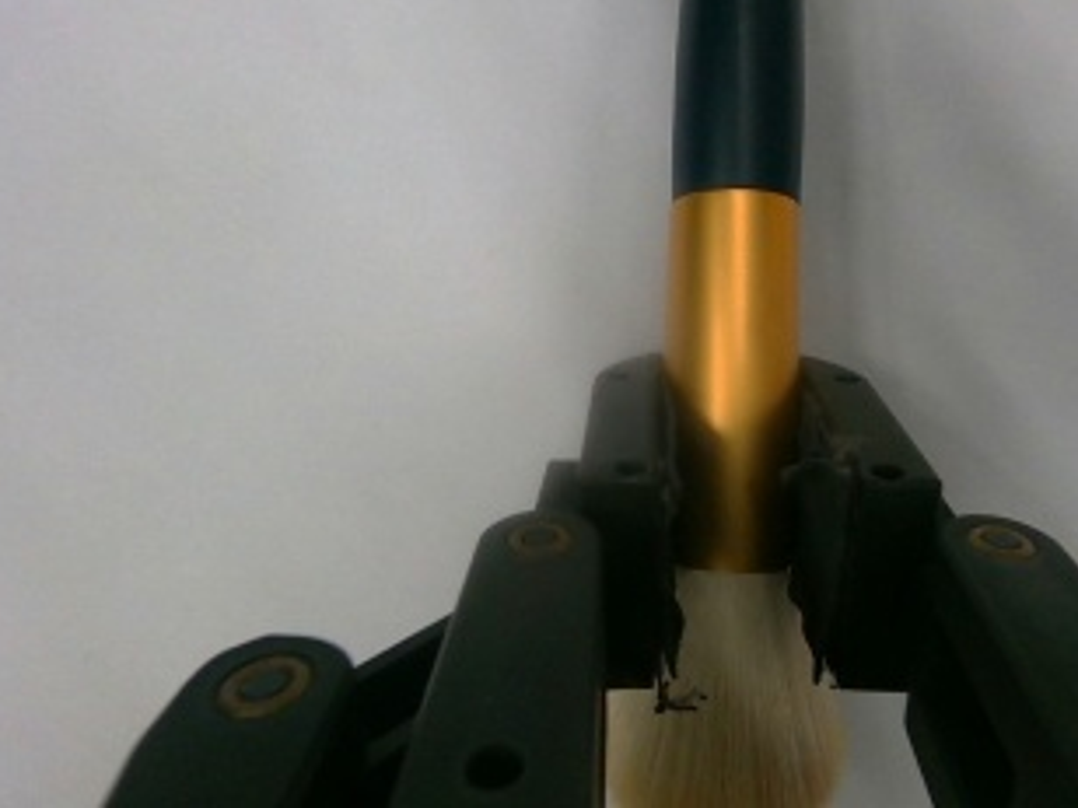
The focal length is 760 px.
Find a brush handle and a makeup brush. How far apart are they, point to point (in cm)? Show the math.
Brush handle: pixel (736, 138), depth ≈ 8.5 cm
Makeup brush: pixel (726, 739), depth ≈ 8.1 cm
Offset in the image plane ≈ 6.6 cm
Depth offset = 8.5 - 8.1 = 0.4 cm
Distance = √(offset in the image plane² + depth offset²) = √(6.6² + 0.4²) = 6.6 cm
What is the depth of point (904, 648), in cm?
7.8
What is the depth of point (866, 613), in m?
0.08
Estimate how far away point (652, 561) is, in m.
0.08
